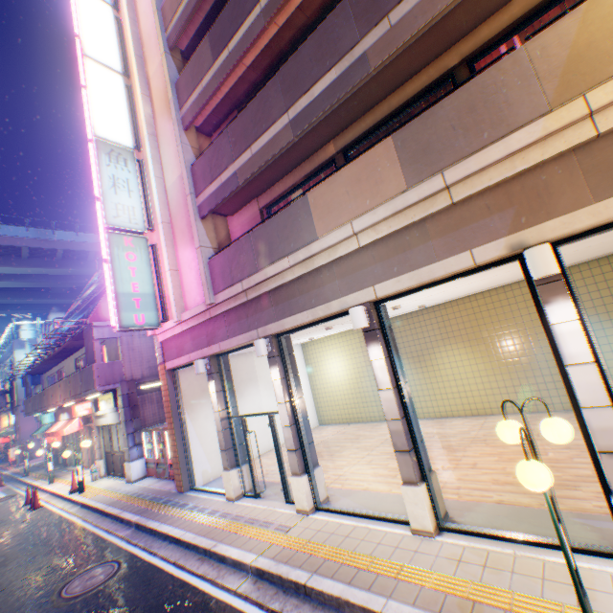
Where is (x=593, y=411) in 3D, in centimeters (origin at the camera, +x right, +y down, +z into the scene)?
(373, 136, 399)

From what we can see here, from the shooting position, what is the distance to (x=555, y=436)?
3.37 meters

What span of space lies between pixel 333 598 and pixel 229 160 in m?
9.47

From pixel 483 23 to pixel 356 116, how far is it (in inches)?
107

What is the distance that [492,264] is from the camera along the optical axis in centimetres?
483

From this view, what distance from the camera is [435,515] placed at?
5.45 meters

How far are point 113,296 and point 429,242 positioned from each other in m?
9.59

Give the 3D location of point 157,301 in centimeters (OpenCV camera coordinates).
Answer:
(-522, -18, 1073)

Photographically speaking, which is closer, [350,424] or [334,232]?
[334,232]

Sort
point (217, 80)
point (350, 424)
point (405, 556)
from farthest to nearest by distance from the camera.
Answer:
point (350, 424), point (217, 80), point (405, 556)

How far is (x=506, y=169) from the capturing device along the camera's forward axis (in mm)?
4422

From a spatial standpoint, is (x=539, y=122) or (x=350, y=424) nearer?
(x=539, y=122)

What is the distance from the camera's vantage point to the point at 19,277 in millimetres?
43156

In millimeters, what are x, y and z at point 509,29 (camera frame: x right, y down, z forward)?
(3635, -4976, 5500)

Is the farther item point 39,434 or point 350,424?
point 39,434

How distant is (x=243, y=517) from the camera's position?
25.1 ft

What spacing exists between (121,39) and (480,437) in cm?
2054

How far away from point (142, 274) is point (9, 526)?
11576 mm

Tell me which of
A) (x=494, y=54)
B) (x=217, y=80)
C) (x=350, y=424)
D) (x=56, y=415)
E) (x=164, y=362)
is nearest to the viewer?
(x=494, y=54)

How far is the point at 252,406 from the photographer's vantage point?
13.6 meters

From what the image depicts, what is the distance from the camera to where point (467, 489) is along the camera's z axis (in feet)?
21.4

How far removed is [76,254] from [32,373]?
24.8 metres

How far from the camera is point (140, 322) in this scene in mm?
10117
